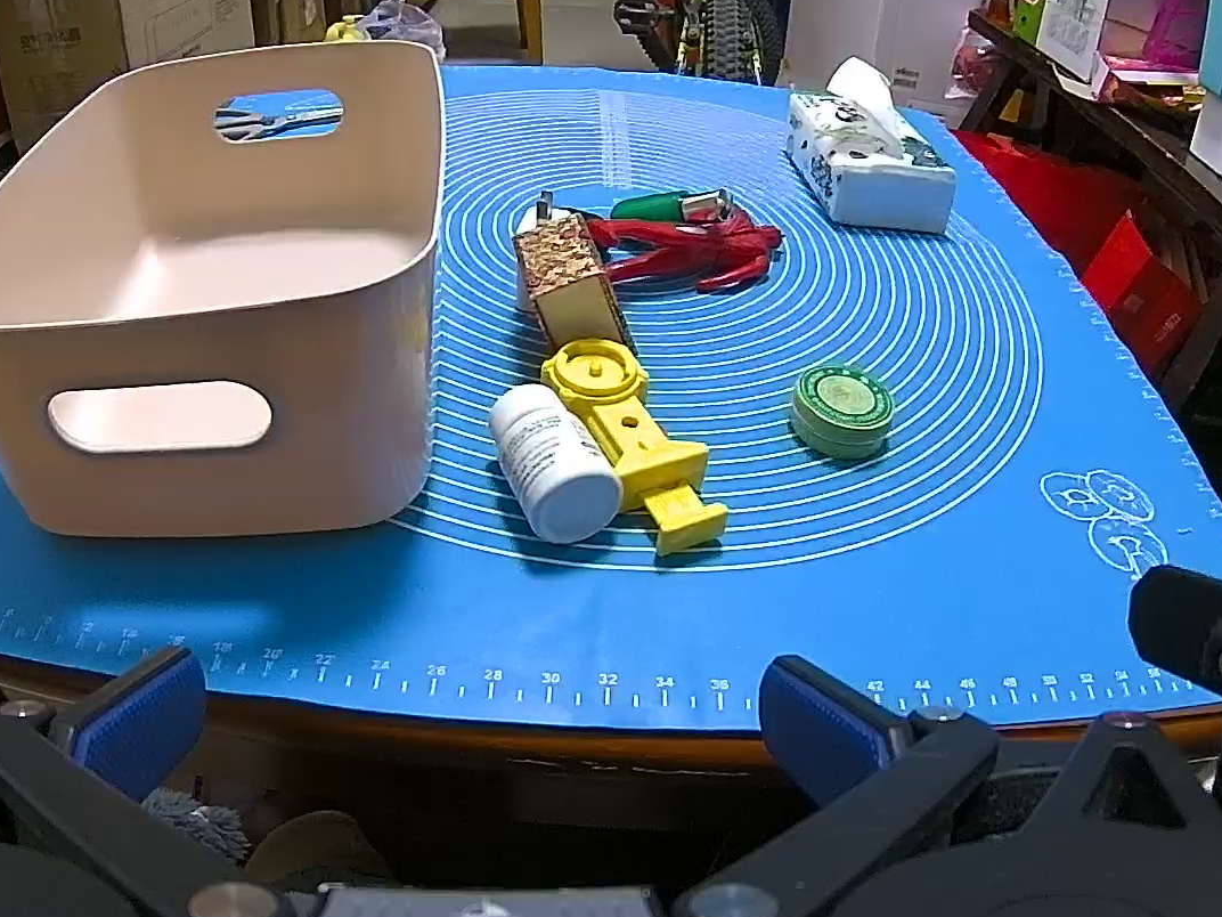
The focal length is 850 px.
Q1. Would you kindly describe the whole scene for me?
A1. A gripper faces a table covered with a blue mat printed with white rings and a ruler scale. A large pale bin stands on the left, and various small items, including a white bottle, a yellow plastic piece, a red figure and a round green container, lie on the mat. Boxes, a wheel and a cluttered shelf can be seen in the background.

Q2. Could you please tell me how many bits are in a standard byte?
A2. Eight bits

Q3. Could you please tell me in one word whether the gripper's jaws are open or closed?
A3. Open

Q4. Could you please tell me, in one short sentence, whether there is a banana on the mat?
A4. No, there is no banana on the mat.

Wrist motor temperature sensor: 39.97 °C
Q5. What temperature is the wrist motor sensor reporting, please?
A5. 39.97 °C

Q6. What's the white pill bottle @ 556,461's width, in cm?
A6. ~3.6 centimeters

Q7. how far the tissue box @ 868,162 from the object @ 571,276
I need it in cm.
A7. ~27.7 centimeters

